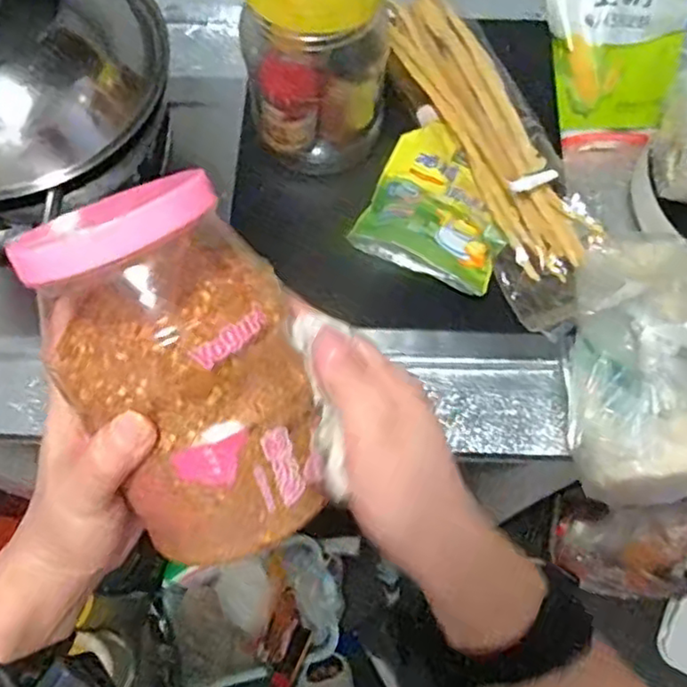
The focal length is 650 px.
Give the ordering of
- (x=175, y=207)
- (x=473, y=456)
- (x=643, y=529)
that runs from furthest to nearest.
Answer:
(x=643, y=529), (x=473, y=456), (x=175, y=207)

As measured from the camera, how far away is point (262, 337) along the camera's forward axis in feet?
0.95

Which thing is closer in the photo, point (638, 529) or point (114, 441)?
point (114, 441)

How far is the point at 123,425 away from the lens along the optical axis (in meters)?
0.28

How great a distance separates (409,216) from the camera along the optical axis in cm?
62.7

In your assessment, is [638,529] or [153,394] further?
[638,529]

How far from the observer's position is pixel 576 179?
78.2 centimetres

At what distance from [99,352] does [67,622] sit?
0.497 ft

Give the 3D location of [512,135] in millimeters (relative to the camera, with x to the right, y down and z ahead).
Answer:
(176, -217, 683)

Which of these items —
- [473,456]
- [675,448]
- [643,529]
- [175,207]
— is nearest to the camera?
[175,207]

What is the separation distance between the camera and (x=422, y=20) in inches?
28.62

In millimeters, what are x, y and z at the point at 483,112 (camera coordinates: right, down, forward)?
(148, -243, 689)

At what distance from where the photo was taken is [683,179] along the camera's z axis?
2.143 ft

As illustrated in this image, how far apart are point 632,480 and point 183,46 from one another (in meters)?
0.74

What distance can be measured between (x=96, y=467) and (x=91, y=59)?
472mm

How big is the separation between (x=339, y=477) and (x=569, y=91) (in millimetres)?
628

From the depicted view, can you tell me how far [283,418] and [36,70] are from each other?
481mm

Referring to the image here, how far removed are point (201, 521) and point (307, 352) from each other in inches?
3.60

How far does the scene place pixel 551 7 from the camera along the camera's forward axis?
732 millimetres

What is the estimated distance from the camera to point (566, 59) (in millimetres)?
735

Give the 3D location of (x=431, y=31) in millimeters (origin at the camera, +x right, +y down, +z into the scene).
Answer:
(97, -345, 725)

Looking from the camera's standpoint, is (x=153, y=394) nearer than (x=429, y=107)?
Yes

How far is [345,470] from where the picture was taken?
0.959 ft
